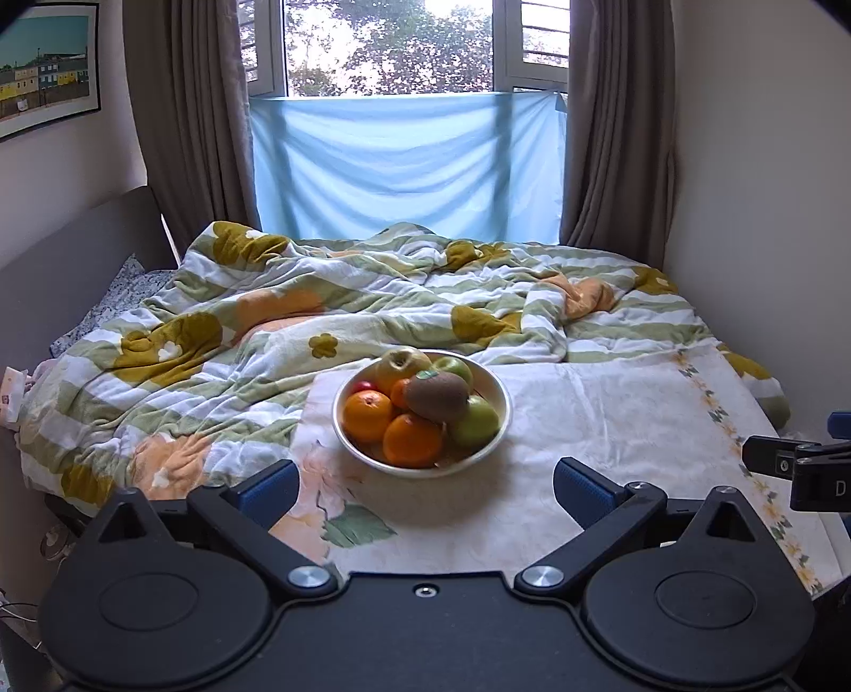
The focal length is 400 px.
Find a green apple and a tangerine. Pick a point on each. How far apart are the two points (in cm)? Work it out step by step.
Green apple: at (477, 426), depth ~ 39.3 cm
Tangerine: at (412, 438), depth ~ 37.4 cm
Gap across the image ~ 6.5 cm
Depth gap = 39.3 - 37.4 = 1.9 cm
Straight-line distance = sqrt(gap across the image**2 + depth gap**2) = sqrt(6.5**2 + 1.9**2) = 6.8 cm
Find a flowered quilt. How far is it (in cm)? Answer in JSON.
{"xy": [187, 390], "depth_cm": 79.2}
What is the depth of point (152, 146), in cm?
111.7
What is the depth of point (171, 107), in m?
1.04
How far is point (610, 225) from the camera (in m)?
1.43
